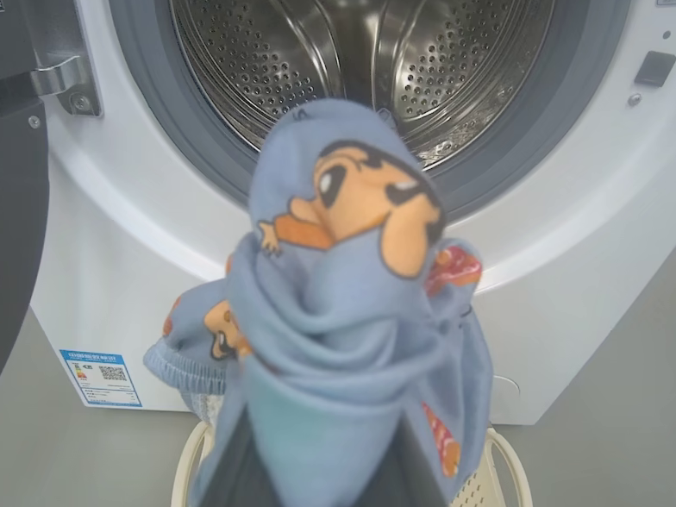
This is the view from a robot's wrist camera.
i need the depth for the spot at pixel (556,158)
32.1 cm
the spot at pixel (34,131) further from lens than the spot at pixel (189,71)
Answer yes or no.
no
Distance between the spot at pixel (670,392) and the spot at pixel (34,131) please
79.4 cm
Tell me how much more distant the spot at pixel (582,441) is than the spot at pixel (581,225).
18.9 cm
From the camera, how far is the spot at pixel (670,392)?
60.1 cm
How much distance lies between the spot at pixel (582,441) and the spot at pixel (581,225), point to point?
34.1 cm
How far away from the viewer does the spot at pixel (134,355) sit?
44.2 cm
